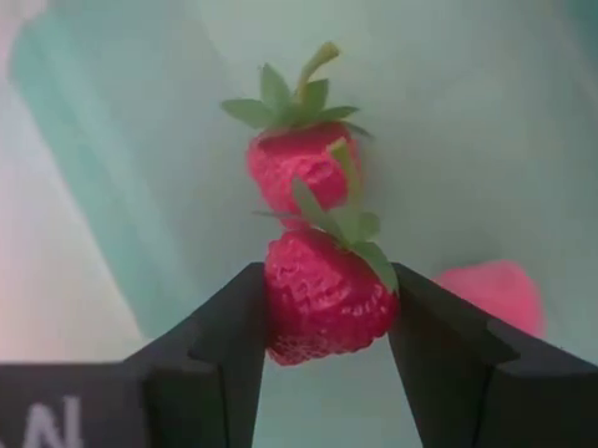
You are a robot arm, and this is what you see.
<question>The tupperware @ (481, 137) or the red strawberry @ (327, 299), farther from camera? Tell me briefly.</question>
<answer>Probably the tupperware.</answer>
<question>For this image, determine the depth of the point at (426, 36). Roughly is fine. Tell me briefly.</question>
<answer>I'd say 13cm.</answer>
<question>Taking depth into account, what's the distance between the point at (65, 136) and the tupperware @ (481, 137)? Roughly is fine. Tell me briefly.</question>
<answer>Looks like 15cm.</answer>
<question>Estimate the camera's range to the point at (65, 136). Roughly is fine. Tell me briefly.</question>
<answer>Estimated at 15cm.</answer>
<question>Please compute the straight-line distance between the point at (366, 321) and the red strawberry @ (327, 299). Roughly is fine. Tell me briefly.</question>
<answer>Approximately 1cm.</answer>
